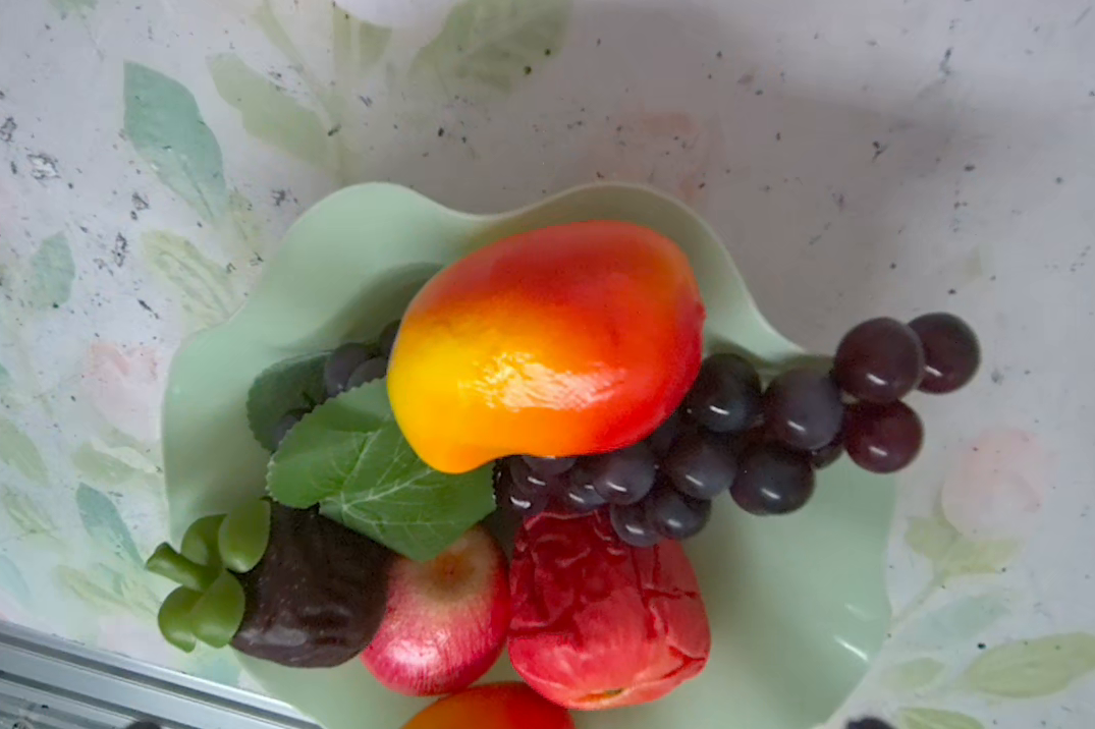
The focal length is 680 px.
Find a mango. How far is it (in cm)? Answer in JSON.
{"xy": [546, 346], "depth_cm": 14.1}
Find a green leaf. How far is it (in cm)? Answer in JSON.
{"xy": [349, 469], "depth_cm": 19.7}
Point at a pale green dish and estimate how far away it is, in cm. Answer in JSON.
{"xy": [790, 575], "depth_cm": 21.7}
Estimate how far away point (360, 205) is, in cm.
17.7
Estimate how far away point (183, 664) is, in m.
0.357
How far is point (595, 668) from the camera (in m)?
0.211
